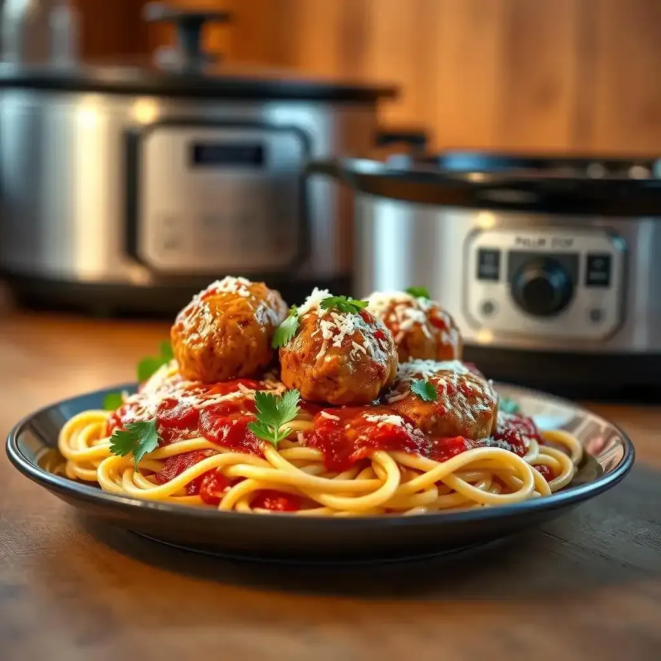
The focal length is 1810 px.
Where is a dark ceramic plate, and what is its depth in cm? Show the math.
Position in the image: (330, 532)
Endpoints: (34, 481), (627, 472)
Apparent span = √((627 - 34)² + (481 - 472)²) = 593 px
Real span ≈ 25.5 cm
Distance from the camera = focal length · real span / apparent span = 1810 · 25.5 / 593 = 77.8 cm
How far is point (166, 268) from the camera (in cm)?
140.0
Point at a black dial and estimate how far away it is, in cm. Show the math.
Position in the image: (542, 286)
Endpoints: (512, 278), (572, 295)
Apparent span = √((572 - 512)² + (295 - 278)²) = 62 px
Real span ≈ 3.9 cm
Distance from the camera = focal length · real span / apparent span = 1810 · 3.9 / 62 = 113.9 cm
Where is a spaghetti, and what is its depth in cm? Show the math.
Position in the image: (308, 456)
Endpoints: (62, 440), (574, 472)
Apparent span = √((574 - 62)² + (472 - 440)²) = 513 px
Real span ≈ 23.7 cm
Distance from the camera = focal length · real span / apparent span = 1810 · 23.7 / 513 = 83.6 cm
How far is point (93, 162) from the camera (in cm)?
139.5
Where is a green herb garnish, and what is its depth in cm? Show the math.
Position in the image: (274, 415)
Endpoints: (261, 437), (290, 390)
Apparent span = √((290 - 261)² + (437 - 390)²) = 55 px
Real span ≈ 2.5 cm
Distance from the camera = focal length · real span / apparent span = 1810 · 2.5 / 55 = 82.3 cm
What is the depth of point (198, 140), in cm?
138.9
